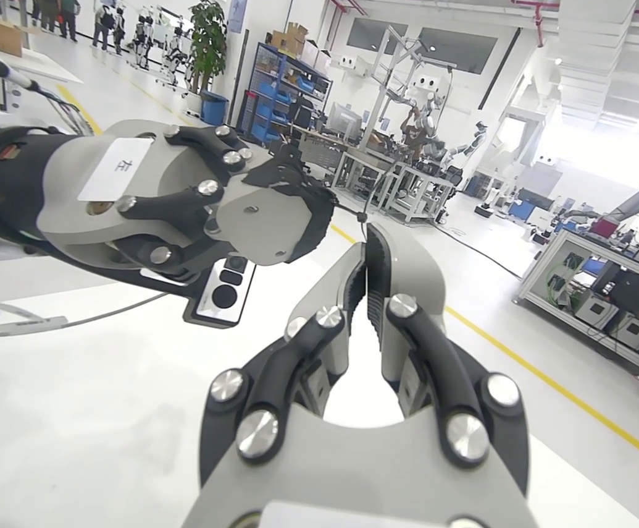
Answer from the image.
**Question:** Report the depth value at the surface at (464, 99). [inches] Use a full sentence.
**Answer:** The distance from the camera to the surface at (464, 99) is 201.8 in.

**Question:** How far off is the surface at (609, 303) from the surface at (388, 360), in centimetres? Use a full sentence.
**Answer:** The distance of the surface at (388, 360) from the surface at (609, 303) is about 354.8 cm.

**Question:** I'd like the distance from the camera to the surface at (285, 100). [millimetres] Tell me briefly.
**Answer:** The depth of the surface at (285, 100) is 4849 mm.

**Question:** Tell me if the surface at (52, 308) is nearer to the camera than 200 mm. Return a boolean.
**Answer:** False

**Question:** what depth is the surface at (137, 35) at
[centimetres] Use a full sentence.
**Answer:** The surface at (137, 35) appears at a camera distance of 562.5 cm.

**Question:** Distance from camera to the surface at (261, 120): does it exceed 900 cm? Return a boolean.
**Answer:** False

